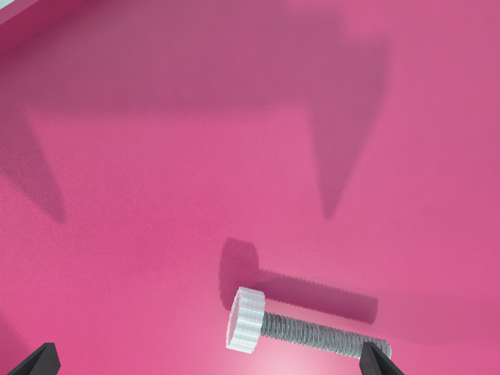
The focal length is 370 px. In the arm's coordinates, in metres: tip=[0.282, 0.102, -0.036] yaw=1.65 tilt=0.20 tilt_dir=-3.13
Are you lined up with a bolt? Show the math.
Bolt: at (288, 329)
Spot straight below the gripper: (216, 294)
Error right in the image ≈ 0.029 m
Error up in the image ≈ -0.006 m
Image right, in the arm's axes = (cos(yaw), sin(yaw)) = (cos(1.65), sin(1.65)) = (-0.079, 0.997)
Image up, in the arm's axes = (-sin(yaw), cos(yaw)) = (-0.997, -0.079)
Move = error right · image right + error up · image up = 0.029 · (-0.079, 0.997) + (-0.006) · (-0.997, -0.079) = (0.004, 0.029) m
Goal = tip + move = (0.282, 0.102) + (0.004, 0.029) = (0.286, 0.131) m
Distance to move = √(0.004² + 0.029²) = 0.029 m
Lined up (within 0.02 m)? 0.029 ≥ 0.02, so no
